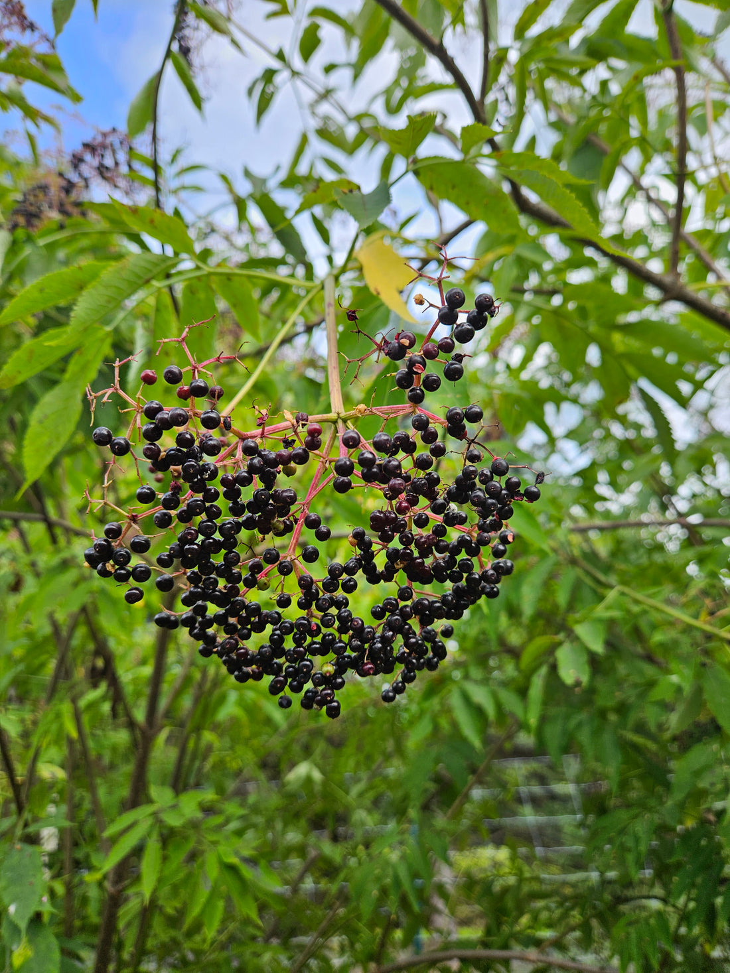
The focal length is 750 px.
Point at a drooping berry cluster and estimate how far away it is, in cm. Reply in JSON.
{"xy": [283, 529], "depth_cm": 23.6}
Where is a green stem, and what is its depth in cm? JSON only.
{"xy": [271, 350], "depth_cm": 26.6}
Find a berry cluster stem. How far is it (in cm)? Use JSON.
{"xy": [332, 347], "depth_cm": 24.4}
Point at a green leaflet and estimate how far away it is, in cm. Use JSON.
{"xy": [469, 192], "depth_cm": 29.4}
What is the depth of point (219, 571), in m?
0.23
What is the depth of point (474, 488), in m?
0.24
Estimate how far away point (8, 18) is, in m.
0.40
